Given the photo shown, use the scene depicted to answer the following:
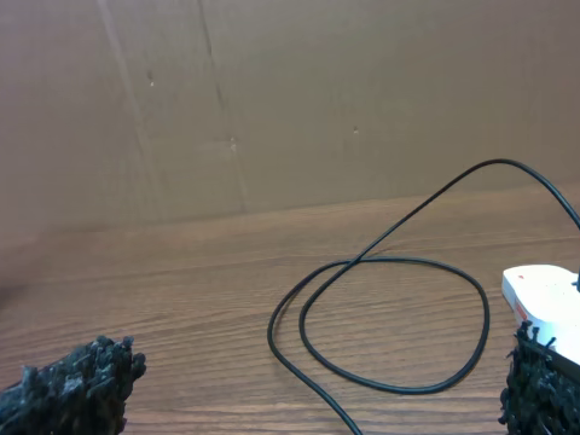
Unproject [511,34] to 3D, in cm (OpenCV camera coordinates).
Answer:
(29.5, -24.4, 49.3)

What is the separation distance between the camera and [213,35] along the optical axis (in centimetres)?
55.4

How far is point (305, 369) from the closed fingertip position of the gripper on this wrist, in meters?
0.256

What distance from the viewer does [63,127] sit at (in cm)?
64.4

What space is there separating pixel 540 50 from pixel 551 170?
17.8 centimetres

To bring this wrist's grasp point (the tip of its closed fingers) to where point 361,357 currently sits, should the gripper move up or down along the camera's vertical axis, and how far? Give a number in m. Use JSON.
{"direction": "down", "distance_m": 0.085}

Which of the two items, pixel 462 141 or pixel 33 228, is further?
pixel 33 228

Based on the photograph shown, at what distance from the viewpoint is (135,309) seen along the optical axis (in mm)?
463

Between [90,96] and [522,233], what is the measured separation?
0.636 m

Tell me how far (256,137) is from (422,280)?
13.17 inches

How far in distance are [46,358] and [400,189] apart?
497 mm

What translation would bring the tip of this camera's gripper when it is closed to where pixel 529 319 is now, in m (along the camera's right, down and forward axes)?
(0.171, 0.042, 0.182)

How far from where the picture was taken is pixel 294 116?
583 mm

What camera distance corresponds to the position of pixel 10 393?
6.8 cm

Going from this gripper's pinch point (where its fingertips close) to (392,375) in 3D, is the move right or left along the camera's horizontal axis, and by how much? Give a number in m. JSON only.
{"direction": "right", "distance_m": 0.074}

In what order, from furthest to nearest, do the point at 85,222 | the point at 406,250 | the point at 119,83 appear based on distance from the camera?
the point at 85,222 > the point at 119,83 > the point at 406,250

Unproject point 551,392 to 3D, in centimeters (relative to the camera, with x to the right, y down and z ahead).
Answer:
(5.3, 3.5, 7.4)

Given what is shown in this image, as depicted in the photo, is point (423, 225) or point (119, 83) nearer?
point (423, 225)

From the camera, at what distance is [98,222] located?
71.1 centimetres

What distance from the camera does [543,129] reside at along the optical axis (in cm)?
53.7

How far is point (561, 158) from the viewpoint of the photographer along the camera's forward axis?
55.1cm

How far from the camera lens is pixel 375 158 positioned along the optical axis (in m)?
0.592

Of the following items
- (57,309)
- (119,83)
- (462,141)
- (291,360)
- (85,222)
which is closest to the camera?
(291,360)

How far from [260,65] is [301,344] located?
1.285ft

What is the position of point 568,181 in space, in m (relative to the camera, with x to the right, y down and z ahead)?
(0.416, -0.053, 0.548)

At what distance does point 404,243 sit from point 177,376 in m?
0.292
